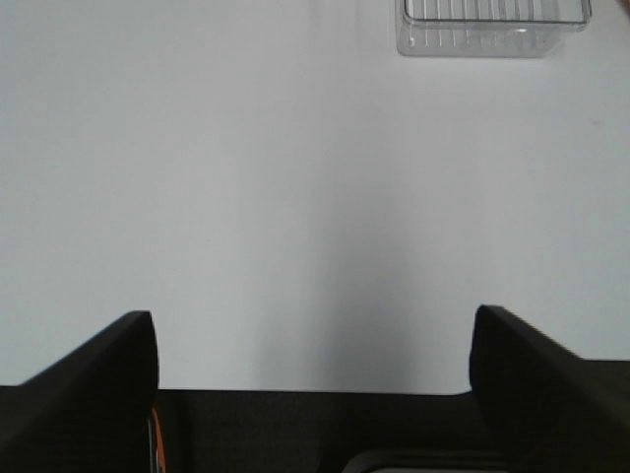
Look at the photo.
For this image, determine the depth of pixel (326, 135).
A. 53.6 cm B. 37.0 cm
B
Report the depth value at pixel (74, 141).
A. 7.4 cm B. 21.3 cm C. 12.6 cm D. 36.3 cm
D
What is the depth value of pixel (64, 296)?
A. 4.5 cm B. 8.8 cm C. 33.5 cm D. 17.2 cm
C
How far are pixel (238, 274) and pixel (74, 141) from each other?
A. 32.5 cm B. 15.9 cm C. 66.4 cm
B
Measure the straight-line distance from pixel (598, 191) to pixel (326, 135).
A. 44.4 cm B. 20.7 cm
B
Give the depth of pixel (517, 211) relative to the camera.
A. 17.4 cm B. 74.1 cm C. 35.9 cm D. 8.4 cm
C
